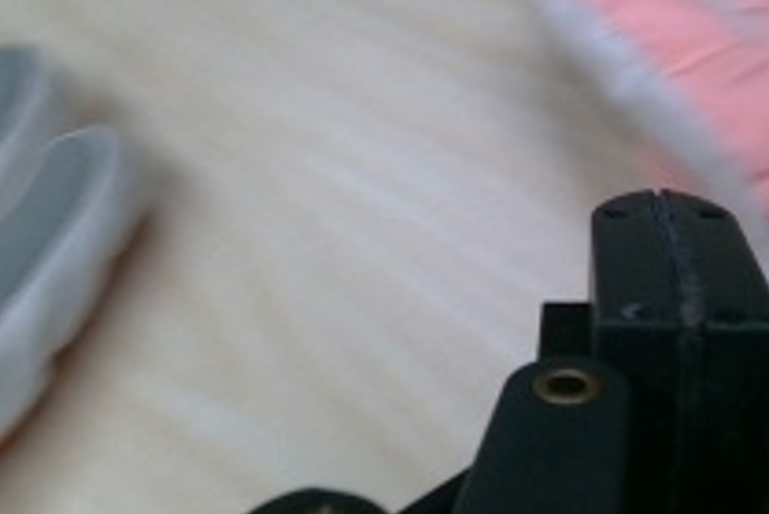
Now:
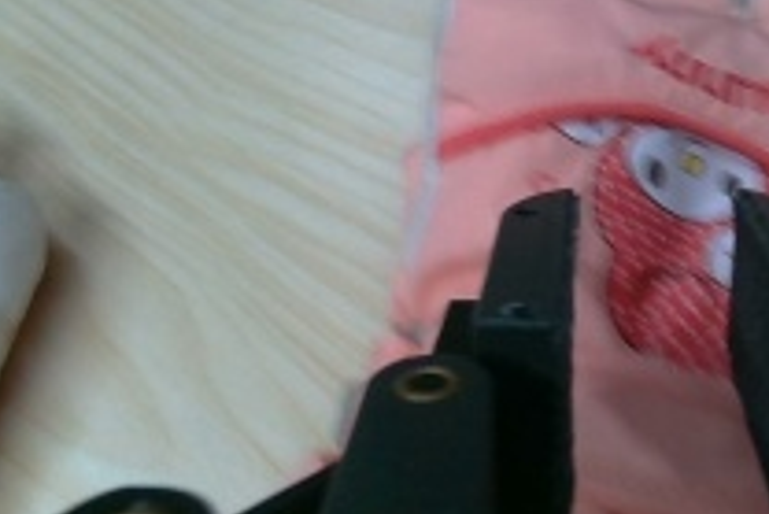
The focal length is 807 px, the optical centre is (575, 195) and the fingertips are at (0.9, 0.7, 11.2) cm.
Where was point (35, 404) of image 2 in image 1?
[121, 335]
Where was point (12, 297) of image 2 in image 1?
[117, 234]
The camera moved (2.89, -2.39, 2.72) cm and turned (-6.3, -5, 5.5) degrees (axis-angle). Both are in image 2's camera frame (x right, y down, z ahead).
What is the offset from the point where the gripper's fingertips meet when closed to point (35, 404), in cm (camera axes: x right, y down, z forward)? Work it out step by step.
In image 1: (121, 335)
Lens distortion: small
With the camera's turn undone = (121, 335) rotated by (6.3, 5, -5.5) degrees = (226, 278)
Shift in x = 226 - 35 = 191 px
Pixels from centre = 226 - 575 = -349 px
Depth = (focal length * move right - pixels from centre * move ahead) / shift = (807 * 2.89 - (-349) * 2.72) / 191 = (2332.23 - (-949.28)) / 191 = 3281.51 / 191 = 17.2 cm
Right of the camera ~ -11.7 cm
Down from the camera ~ 4.5 cm
From the fingertips = (right, down, depth) - fingertips = (-11.7, 4.5, 17.2) - (0.9, 0.7, 11.2) = (-12.6, 3.8, 6.0) cm
Between the fingers? no
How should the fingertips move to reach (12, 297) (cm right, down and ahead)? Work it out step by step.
In image 1: (117, 234)
Lens distortion: small
With the camera's turn undone = (117, 234) rotated by (6.3, 5, -5.5) degrees = (208, 184)
Shift in x = 208 - 12 = 196 px
Pixels from centre = 208 - 575 = -367 px
Depth = (focal length * move right - pixels from centre * move ahead) / shift = (807 * 2.89 - (-367) * 2.72) / 196 = (2332.23 - (-998.24)) / 196 = 3330.47 / 196 = 17.0 cm
Right of the camera = (x - centre x) * depth / focal length = (12 - 575) * 17.0 / 807 = -11.9 cm
Down from the camera = (y - centre y) * depth / focal length = (297 - 195) * 17.0 / 807 = 2.1 cm
From the fingertips = (right, down, depth) - fingertips = (-11.9, 2.1, 17.0) - (0.9, 0.7, 11.2) = (-12.8, 1.4, 5.8) cm
Between the fingers? no
